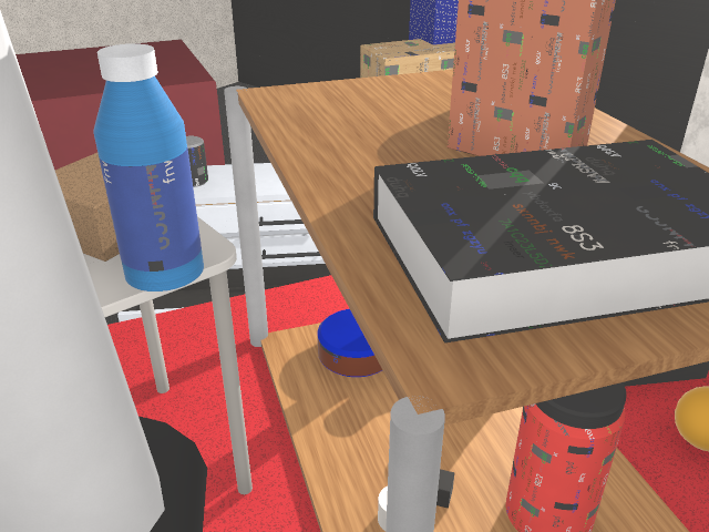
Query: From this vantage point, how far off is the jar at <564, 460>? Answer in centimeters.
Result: 48
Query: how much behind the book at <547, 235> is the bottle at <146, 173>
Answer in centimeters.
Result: 6
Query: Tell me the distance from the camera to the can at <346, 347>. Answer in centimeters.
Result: 70
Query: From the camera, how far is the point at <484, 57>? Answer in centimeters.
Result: 45
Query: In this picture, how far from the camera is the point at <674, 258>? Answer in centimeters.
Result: 31
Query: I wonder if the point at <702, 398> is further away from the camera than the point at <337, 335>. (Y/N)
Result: N.
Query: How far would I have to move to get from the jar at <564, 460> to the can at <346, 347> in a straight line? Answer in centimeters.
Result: 28
